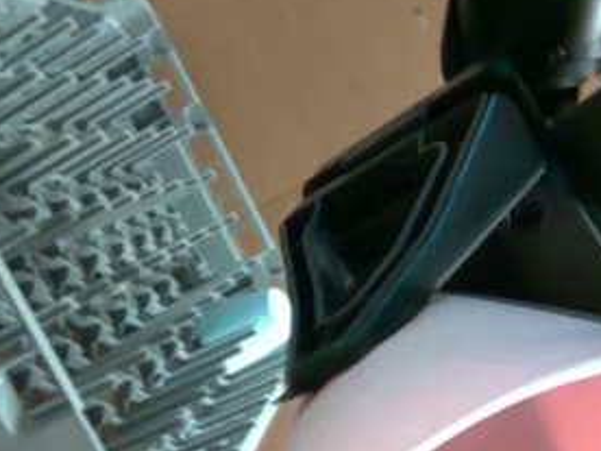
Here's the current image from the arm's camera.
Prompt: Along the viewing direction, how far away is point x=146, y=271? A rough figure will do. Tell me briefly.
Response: Looks like 68 centimeters.

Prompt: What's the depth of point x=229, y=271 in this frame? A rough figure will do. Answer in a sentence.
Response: Point x=229, y=271 sits about 80 centimeters away.

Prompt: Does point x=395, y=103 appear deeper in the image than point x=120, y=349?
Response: yep

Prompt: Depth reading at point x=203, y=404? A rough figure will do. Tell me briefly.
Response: 62 centimeters or so.

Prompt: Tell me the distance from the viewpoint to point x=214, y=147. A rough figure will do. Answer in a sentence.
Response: I'd say 82 centimeters.

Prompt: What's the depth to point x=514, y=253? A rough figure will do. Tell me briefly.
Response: Roughly 17 centimeters.

